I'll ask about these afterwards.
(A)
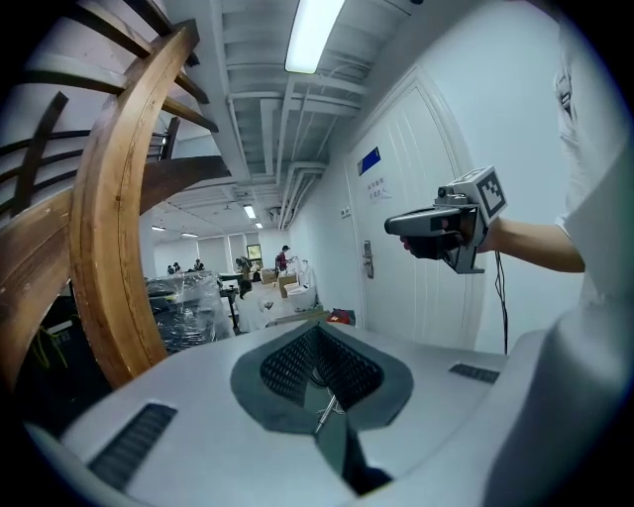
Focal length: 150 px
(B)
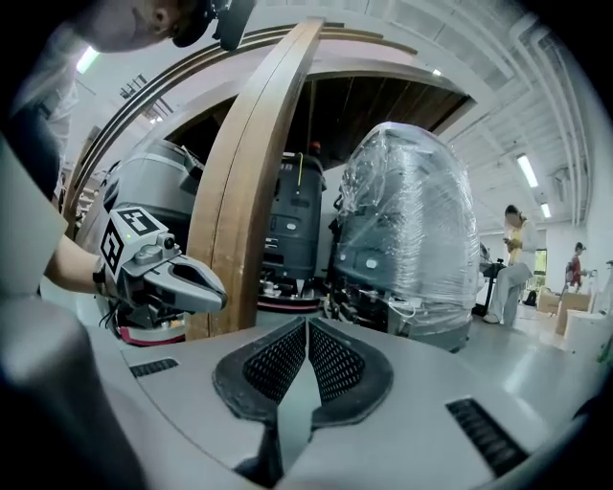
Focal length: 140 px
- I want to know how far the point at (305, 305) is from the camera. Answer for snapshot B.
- Approx. 87 centimetres
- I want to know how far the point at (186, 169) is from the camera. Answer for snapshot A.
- Approx. 69 centimetres
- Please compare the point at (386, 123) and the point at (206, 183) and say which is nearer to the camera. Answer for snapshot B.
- The point at (206, 183)
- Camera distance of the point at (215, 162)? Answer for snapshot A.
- Approx. 123 centimetres
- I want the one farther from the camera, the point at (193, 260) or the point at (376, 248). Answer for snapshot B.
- The point at (376, 248)
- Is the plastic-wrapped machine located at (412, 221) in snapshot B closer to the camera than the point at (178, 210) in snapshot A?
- Yes
